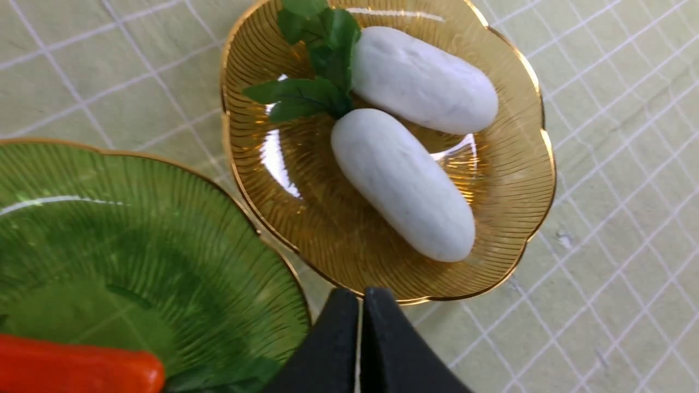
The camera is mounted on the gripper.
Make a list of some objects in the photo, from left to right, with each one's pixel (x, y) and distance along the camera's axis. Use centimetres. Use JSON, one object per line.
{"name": "red pepper", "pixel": [27, 365], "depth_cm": 24.2}
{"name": "green glass plate", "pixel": [123, 250], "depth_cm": 29.1}
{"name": "amber glass bowl", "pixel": [288, 174], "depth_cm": 33.6}
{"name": "white radish", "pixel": [377, 154], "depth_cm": 31.2}
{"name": "white radish", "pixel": [407, 77], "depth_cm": 33.2}

